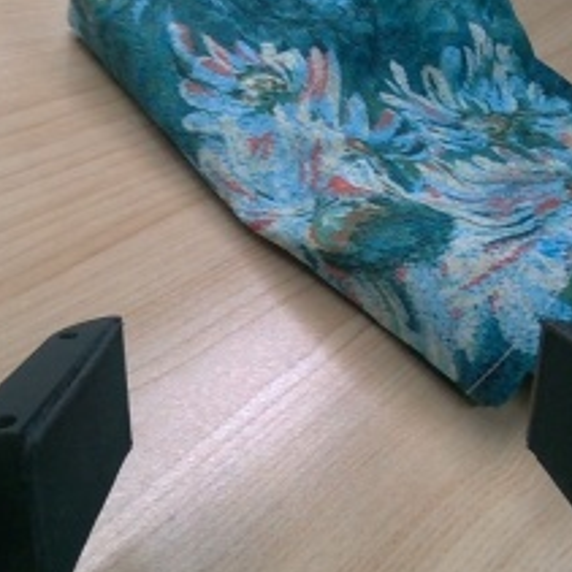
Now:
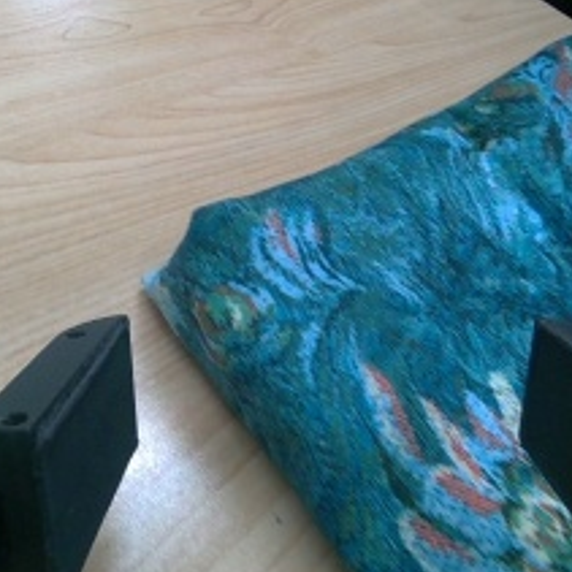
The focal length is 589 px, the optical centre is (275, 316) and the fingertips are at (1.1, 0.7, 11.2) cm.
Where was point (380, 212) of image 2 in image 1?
out of view
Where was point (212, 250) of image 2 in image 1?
out of view
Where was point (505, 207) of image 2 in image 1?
out of view
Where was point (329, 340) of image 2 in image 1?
[153, 8]
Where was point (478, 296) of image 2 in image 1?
[275, 18]
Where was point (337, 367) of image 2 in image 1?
[156, 20]
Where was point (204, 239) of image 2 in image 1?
out of view
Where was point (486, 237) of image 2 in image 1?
out of view
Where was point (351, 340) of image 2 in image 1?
[168, 11]
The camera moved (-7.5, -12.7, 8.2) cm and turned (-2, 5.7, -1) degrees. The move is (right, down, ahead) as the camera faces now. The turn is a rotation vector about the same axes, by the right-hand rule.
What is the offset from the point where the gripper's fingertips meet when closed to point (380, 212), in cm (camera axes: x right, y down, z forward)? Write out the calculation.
Same point in image 1: out of view, so can't triangulate
Depth by eye ≈ 14.5 cm
Right of the camera = (x - centre x) * depth / focal length = (380 - 275) * 14.5 / 589 = 2.6 cm
Down from the camera = (y - centre y) * depth / focal length = (212 - 316) * 14.5 / 589 = -2.6 cm
From the fingertips = (right, down, depth) - fingertips = (2.6, -2.6, 14.5) - (1.1, 0.7, 11.2) = (1.5, -3.3, 3.3) cm
Between the fingers? no
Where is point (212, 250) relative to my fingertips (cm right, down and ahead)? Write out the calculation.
Same point in image 1: out of view, so can't triangulate
Depth by eye ≈ 12.5 cm
Right of the camera = (x - centre x) * depth / focal length = (212 - 275) * 12.5 / 589 = -1.3 cm
Down from the camera = (y - centre y) * depth / focal length = (250 - 316) * 12.5 / 589 = -1.4 cm
From the fingertips = (right, down, depth) - fingertips = (-1.3, -1.4, 12.5) - (1.1, 0.7, 11.2) = (-2.4, -2.1, 1.3) cm
Between the fingers? no
